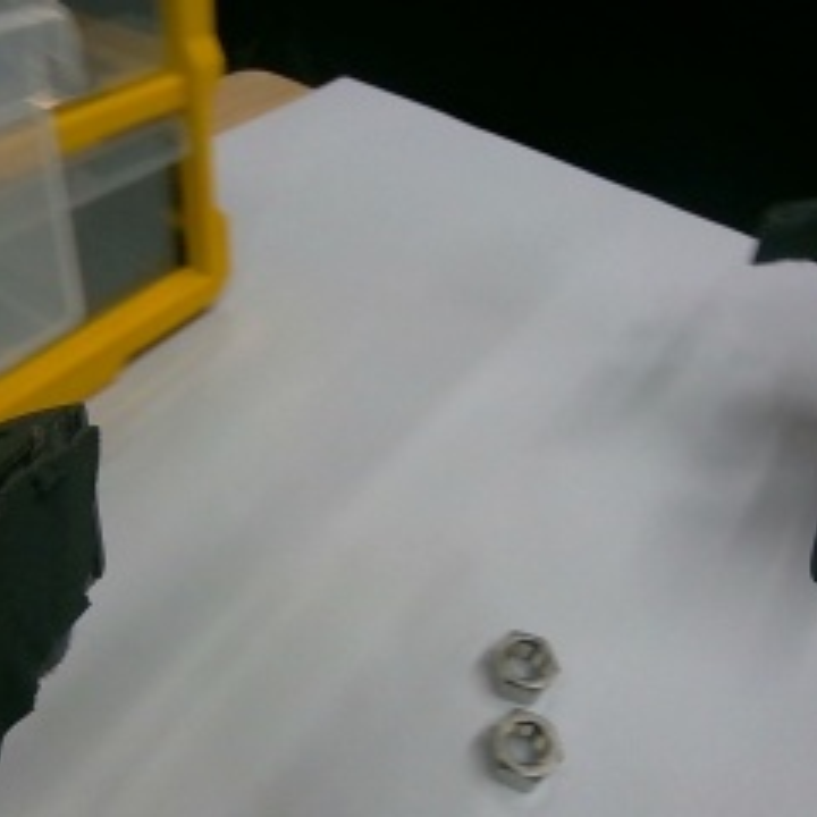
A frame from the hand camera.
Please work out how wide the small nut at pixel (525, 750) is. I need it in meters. I'd say 0.024 m.
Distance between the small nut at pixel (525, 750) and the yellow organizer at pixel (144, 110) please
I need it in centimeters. Just about 27.2 cm.
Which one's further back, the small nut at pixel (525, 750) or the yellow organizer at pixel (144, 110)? The yellow organizer, by depth.
